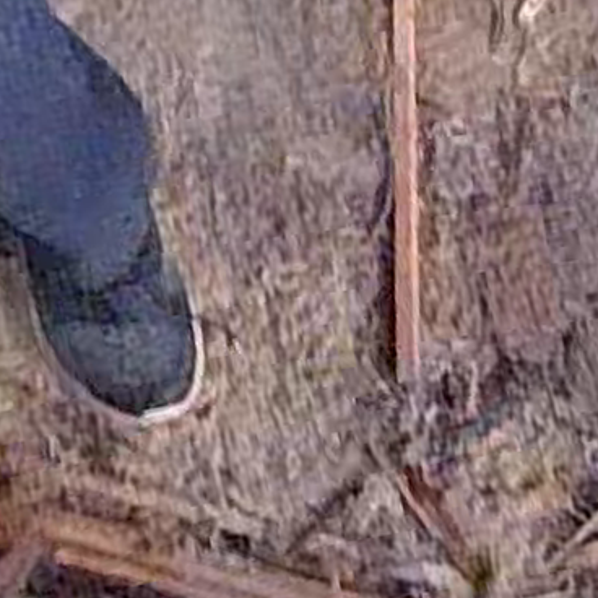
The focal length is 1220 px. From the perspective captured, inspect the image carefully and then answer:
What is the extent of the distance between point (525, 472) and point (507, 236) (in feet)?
0.591

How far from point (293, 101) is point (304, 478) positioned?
294 mm

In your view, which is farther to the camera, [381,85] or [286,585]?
[381,85]

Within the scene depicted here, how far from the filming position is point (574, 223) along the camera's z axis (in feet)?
2.987

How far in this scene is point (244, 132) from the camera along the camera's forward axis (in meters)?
0.943

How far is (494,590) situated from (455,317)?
20.1 cm

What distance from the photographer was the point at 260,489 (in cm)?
84.4

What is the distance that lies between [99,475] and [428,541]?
0.751 ft

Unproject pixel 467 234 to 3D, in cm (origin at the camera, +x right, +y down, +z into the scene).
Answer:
(12.6, -4.8, 90.6)

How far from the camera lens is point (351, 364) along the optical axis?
879 millimetres

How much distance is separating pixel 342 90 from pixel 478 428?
0.284m

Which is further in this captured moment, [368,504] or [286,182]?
[286,182]

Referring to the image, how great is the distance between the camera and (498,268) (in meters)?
0.897

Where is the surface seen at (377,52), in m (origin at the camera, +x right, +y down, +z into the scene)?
(0.062, -0.191, 0.958)

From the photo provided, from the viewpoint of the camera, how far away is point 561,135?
0.932 m

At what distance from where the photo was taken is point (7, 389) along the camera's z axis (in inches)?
34.15

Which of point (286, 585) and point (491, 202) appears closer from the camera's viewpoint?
point (286, 585)

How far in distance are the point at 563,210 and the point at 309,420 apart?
250mm

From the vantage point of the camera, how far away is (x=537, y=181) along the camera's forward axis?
3.022ft

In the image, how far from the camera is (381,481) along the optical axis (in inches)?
33.12

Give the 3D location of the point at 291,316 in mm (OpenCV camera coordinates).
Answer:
(-5, 13, 894)
